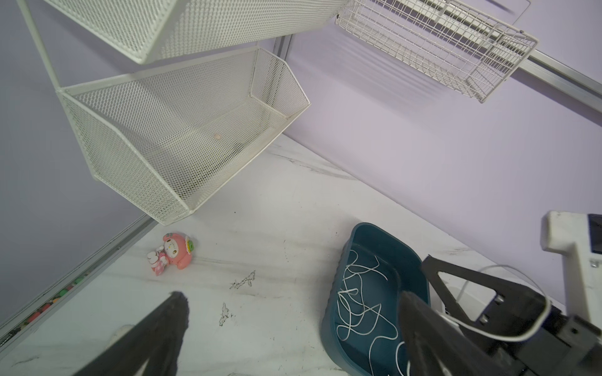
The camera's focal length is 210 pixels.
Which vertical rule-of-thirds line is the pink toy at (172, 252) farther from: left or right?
right
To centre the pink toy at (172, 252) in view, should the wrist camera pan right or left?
left
